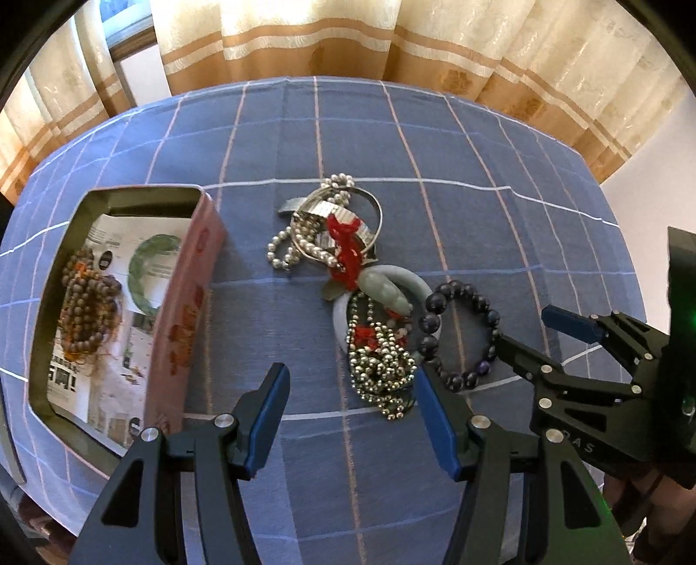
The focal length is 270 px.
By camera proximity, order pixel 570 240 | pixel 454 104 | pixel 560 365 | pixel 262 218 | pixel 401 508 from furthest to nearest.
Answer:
pixel 454 104 > pixel 570 240 > pixel 262 218 > pixel 401 508 > pixel 560 365

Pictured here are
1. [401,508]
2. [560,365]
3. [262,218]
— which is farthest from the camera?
[262,218]

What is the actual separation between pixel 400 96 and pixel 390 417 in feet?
1.177

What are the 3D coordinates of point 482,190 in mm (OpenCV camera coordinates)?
(135, -112, 234)

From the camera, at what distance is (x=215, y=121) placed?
22.1 centimetres

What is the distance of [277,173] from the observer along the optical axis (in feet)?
0.685

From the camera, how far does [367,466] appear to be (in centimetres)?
14.9

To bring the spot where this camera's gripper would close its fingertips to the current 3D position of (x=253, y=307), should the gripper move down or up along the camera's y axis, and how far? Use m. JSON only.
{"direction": "up", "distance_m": 0.029}

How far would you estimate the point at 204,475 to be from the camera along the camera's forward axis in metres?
0.051

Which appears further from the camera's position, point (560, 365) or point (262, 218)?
point (262, 218)

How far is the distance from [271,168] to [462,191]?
0.180m

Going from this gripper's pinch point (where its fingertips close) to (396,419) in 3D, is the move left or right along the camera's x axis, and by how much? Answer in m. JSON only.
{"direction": "right", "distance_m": 0.031}

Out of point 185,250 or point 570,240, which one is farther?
point 570,240

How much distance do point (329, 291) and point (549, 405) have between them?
5.88 inches

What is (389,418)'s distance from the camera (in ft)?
0.522

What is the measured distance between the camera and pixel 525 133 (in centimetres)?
30.3

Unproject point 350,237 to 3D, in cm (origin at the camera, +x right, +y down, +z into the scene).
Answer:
(0.0, -3.7, 15.8)

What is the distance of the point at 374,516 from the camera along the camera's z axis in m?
0.138

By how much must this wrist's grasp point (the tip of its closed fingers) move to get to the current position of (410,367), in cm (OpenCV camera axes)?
(3.6, 0.5, 2.1)

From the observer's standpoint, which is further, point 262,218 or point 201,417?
point 262,218

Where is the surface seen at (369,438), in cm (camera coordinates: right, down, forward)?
(1.2, 9.0, 15.6)

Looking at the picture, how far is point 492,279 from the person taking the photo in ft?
0.667

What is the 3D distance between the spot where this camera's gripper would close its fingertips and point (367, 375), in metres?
0.020

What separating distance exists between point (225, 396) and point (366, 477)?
0.347ft

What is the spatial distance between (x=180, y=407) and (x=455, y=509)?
20.9 cm

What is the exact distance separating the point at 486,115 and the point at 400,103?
0.480ft

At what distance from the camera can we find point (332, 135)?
0.231 meters
